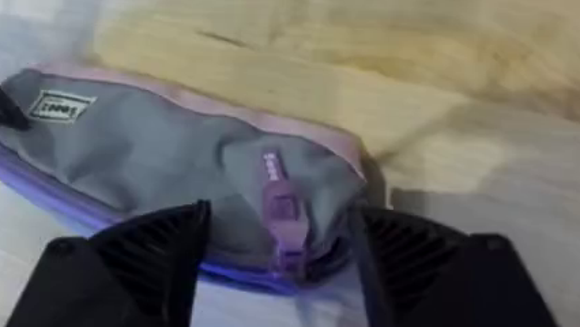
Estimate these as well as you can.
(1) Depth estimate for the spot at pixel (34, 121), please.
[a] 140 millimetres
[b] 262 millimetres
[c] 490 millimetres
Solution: [b]
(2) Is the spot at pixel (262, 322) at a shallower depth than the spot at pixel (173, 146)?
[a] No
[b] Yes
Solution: [a]
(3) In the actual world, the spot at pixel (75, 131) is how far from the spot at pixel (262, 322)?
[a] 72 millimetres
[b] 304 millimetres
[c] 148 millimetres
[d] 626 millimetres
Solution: [c]
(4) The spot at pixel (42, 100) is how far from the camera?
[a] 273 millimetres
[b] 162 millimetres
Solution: [a]
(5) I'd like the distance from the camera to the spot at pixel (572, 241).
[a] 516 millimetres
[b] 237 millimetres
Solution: [b]
